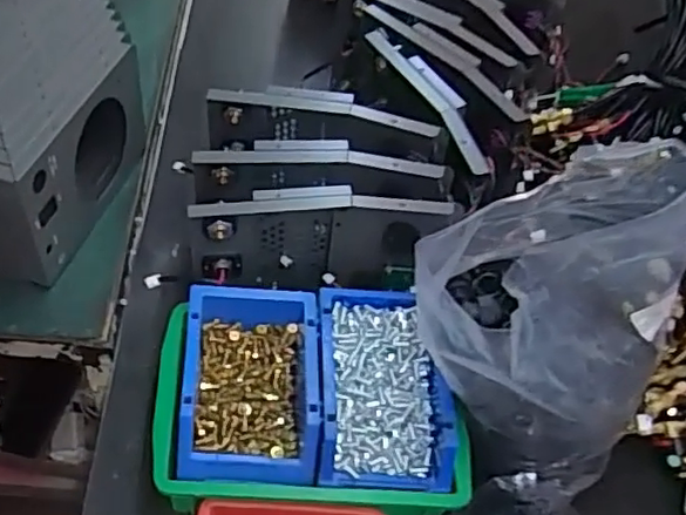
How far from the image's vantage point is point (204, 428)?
1.842 feet

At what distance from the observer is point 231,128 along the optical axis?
727 mm

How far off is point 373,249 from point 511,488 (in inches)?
9.32

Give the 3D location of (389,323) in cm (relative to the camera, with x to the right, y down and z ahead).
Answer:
(3.6, 5.7, 62.0)

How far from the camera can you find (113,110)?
748 mm

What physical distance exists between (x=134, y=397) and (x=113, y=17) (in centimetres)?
42.5

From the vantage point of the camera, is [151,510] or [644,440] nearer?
[151,510]

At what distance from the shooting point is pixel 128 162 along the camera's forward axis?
78.1 cm

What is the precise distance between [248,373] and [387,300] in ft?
0.44

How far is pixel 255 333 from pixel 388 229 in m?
0.15

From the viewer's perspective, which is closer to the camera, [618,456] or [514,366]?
[514,366]

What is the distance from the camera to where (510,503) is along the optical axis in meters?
0.59

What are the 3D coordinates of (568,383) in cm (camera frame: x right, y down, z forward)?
(15.0, 8.7, 52.2)

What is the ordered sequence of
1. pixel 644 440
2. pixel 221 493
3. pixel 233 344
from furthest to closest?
pixel 644 440 > pixel 233 344 > pixel 221 493

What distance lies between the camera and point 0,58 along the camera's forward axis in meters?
0.71

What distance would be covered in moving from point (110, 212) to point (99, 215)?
0.89 inches

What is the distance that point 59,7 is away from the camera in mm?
794

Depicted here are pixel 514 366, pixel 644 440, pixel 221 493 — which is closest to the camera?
pixel 514 366

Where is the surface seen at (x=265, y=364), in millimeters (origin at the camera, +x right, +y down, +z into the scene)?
(-69, 93, 613)

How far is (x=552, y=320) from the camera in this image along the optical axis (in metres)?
0.57

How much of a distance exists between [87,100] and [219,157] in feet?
0.49

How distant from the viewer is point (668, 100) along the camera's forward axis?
2.680 ft

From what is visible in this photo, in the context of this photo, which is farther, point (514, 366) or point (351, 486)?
point (351, 486)
